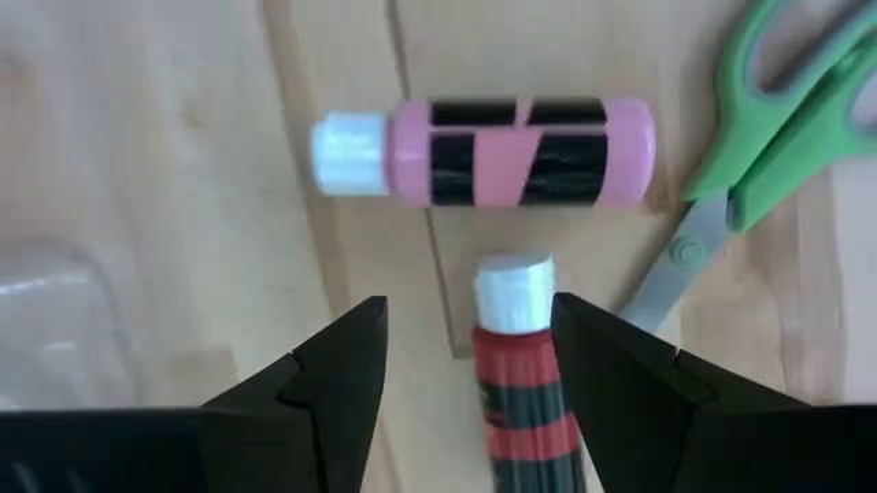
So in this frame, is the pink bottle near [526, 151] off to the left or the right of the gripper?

Right

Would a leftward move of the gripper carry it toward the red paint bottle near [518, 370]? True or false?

False

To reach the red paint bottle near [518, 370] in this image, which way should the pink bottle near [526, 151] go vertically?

Down

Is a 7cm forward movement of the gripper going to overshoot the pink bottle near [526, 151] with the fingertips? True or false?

True

